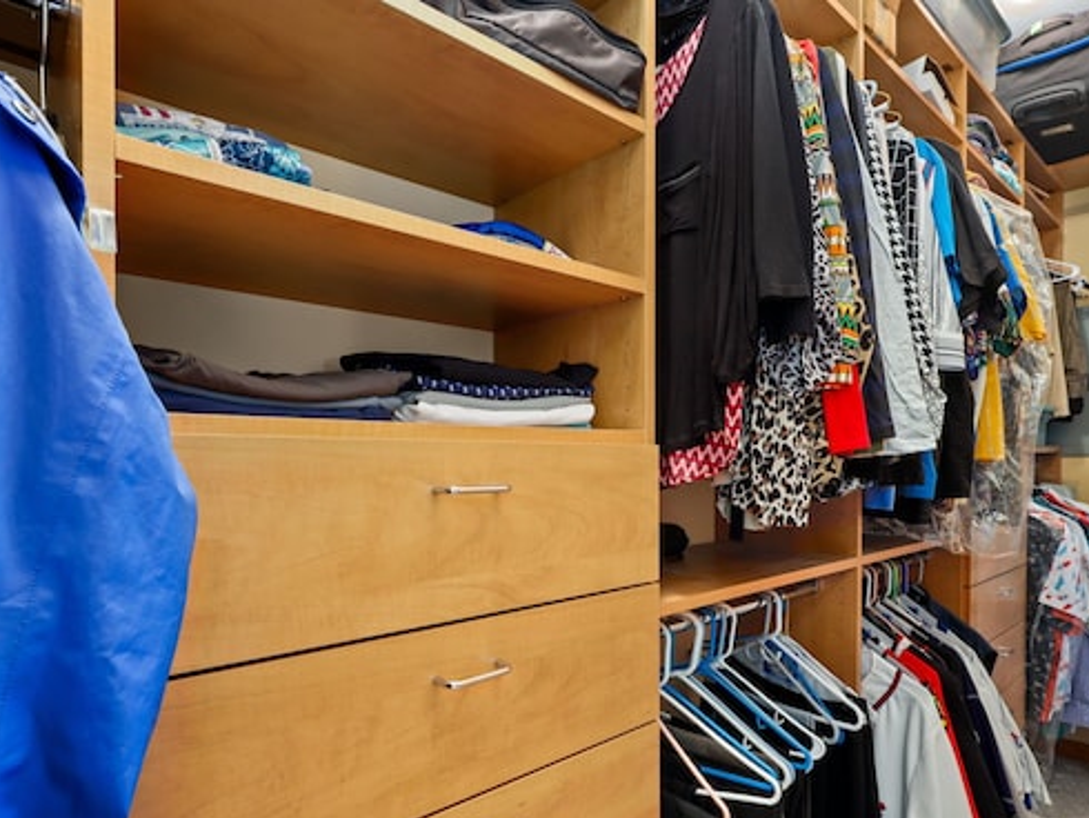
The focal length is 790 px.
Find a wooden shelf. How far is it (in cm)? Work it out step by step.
Location: (334, 247)
Edge pixels: (121, 203), (636, 296)
Apparent size = sqrt((636 - 121)**2 + (296 - 203)**2) = 523 px
Actual size ~ 53.8 cm
Distance = focal length * actual size / apparent size = 790 * 53.8 / 523 = 81.3 cm
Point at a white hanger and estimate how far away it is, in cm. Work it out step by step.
Location: (714, 730)
Edge pixels: (658, 625), (767, 803)
Apparent size = sqrt((767 - 658)**2 + (803 - 625)**2) = 209 px
Actual size ~ 28.0 cm
Distance = focal length * actual size / apparent size = 790 * 28.0 / 209 = 105.8 cm
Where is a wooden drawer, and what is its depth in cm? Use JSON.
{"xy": [376, 741], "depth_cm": 69.6}
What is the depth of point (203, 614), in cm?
60.3
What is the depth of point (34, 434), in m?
0.470
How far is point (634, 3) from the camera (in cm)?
98.3
